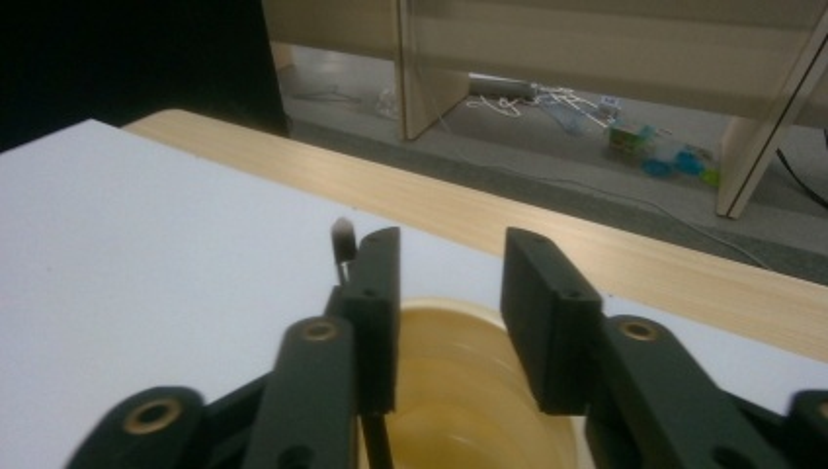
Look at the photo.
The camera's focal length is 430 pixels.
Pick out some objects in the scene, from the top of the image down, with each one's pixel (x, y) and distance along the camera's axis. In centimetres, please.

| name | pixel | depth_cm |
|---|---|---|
| white cable | [506, 108] | 206.8 |
| blue plastic object | [686, 163] | 158.1 |
| blue plastic object | [657, 169] | 161.1 |

